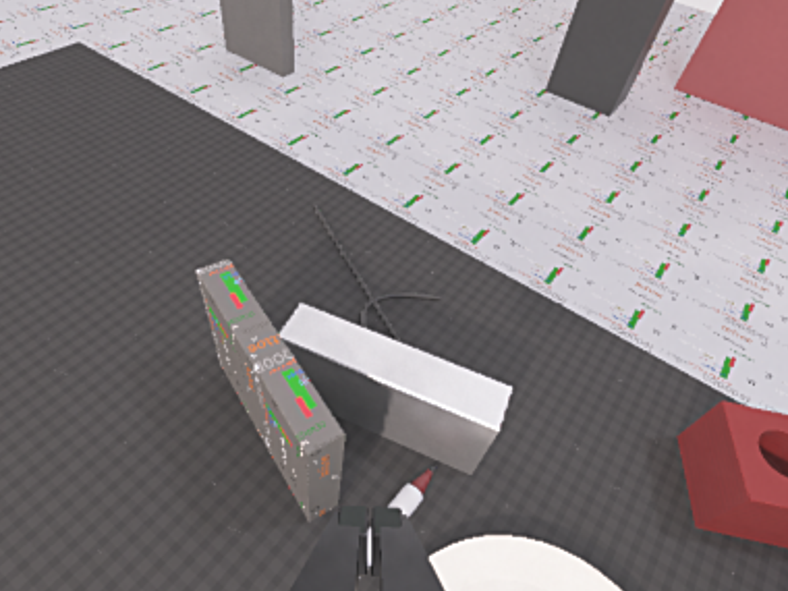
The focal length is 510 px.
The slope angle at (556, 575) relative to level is 29 degrees.
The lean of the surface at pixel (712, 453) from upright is 0 degrees.
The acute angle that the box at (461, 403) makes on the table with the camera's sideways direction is 22 degrees.
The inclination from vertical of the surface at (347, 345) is 90 degrees.
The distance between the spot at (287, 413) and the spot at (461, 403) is 100 millimeters.
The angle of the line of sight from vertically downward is 43 degrees.
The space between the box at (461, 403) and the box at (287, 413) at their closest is 7 millimeters.
